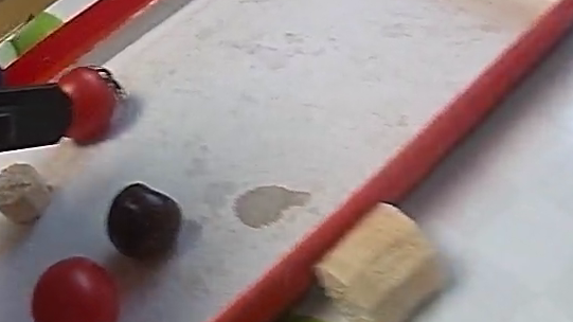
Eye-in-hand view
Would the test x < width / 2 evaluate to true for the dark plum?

Yes.

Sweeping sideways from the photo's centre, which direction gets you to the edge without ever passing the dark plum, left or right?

Right.

